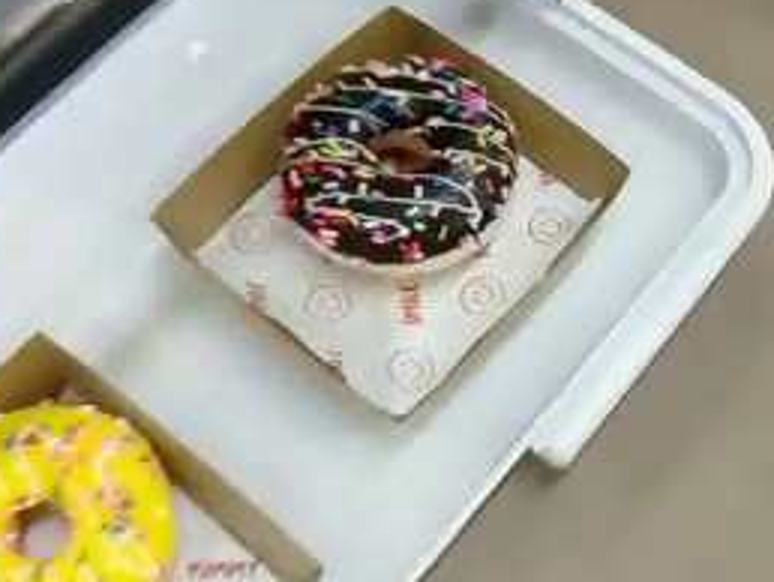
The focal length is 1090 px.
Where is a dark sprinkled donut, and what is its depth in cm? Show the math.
Location: (403, 154)
Endpoints: (283, 163), (517, 163)
Apparent span = 517 - 283 = 234 px
Actual span: about 9.0 cm
Distance from the camera = focal length * actual span / apparent span = 1090 * 9.0 / 234 = 41.9 cm
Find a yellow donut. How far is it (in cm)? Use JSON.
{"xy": [76, 463], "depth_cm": 35.8}
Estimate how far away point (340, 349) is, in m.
0.415
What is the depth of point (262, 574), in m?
0.383
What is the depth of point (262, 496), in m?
0.393
